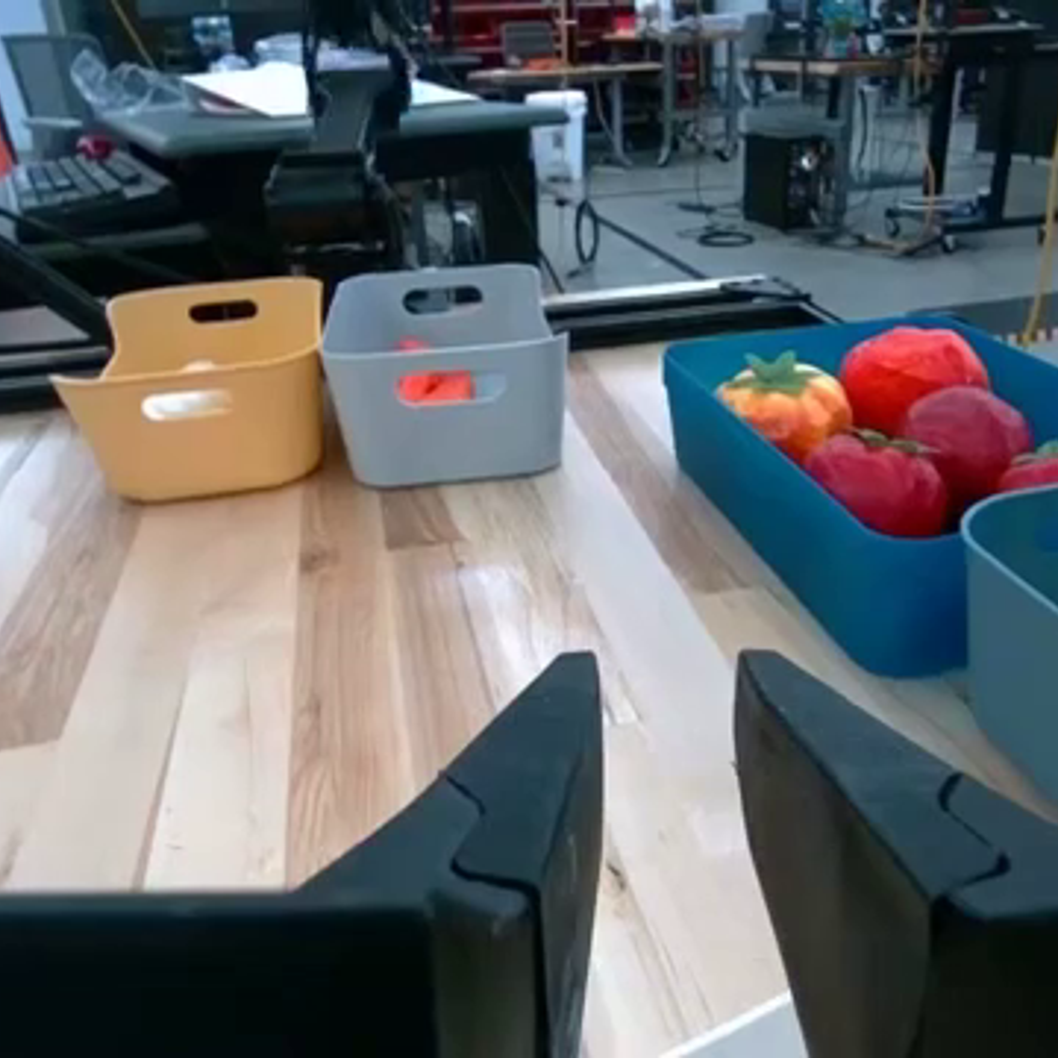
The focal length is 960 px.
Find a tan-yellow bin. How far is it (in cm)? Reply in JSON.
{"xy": [195, 412], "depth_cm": 51.3}
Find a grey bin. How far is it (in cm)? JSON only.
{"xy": [468, 310], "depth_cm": 68.3}
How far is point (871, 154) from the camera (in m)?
5.80
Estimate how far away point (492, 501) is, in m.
0.53
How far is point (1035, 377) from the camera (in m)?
0.51
